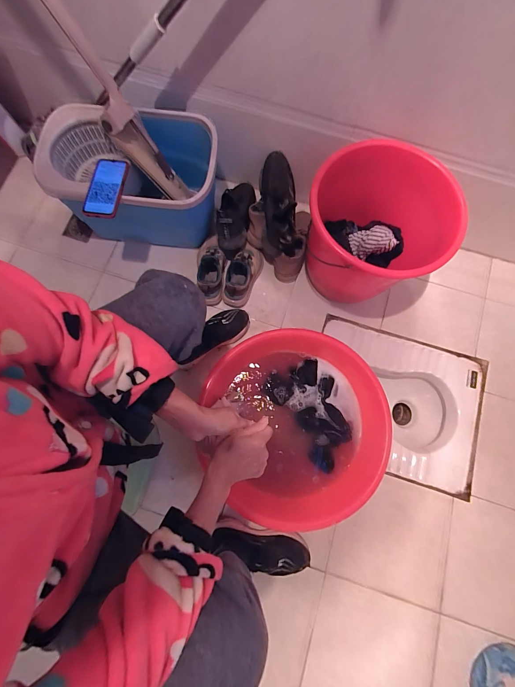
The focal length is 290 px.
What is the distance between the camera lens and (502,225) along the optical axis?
893 mm

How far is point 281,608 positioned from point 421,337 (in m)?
0.875

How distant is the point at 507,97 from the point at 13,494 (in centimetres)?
101.6

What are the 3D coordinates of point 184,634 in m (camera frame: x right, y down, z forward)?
(-0.079, 0.313, 0.311)

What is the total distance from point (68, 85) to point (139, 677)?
4.257 feet

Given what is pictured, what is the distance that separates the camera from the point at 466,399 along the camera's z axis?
3.009 ft

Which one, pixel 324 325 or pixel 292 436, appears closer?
pixel 292 436

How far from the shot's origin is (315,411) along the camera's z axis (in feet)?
2.680

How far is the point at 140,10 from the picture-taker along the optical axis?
2.160 ft

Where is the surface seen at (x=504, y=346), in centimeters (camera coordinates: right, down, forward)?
(80.4, 1.0, 95.2)

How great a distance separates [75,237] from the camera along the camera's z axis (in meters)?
1.010

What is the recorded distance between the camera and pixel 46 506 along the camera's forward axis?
23.7cm

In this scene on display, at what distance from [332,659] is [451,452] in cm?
62.9

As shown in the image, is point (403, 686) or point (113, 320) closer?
point (113, 320)

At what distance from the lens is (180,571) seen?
33.5 centimetres

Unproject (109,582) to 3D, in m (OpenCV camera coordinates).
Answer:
(-0.204, 0.329, 0.399)

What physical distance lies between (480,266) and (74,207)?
1.309 m

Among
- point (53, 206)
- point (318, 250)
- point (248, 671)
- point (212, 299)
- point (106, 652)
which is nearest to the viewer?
point (106, 652)

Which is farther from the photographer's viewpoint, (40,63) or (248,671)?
(40,63)

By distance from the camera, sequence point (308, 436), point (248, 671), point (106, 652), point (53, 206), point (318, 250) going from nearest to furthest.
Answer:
point (106, 652) → point (248, 671) → point (318, 250) → point (308, 436) → point (53, 206)

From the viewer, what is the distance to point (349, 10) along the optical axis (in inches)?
22.12

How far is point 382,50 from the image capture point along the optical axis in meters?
0.605

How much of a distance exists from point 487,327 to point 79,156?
138.0 cm
